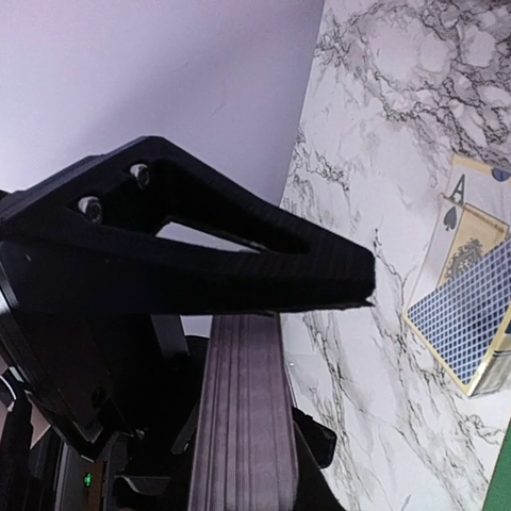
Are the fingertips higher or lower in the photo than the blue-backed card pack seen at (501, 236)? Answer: Lower
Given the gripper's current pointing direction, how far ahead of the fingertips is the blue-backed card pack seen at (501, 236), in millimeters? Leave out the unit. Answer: 48
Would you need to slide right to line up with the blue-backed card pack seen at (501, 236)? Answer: Yes
